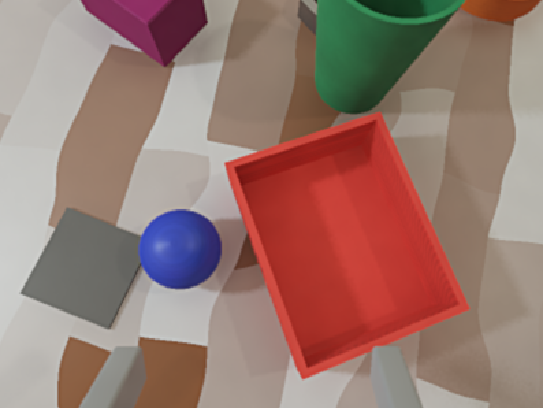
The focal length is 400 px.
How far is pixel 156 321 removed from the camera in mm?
264

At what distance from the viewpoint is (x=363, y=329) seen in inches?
10.28

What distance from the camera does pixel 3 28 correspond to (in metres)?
0.31

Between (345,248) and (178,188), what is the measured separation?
0.12 m

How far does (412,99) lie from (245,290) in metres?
0.19

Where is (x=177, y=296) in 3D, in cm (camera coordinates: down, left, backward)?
(6.1, 6.2, -26.8)

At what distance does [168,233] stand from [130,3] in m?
0.15

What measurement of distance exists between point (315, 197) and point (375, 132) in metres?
0.06

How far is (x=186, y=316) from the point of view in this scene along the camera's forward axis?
10.41 inches

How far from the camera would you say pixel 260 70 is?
310 mm

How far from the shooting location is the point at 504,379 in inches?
10.13

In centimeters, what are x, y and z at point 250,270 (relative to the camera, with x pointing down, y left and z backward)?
(4.5, 1.4, -27.3)

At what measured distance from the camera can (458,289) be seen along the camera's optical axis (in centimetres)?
22.8

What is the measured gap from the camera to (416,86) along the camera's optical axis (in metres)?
0.31
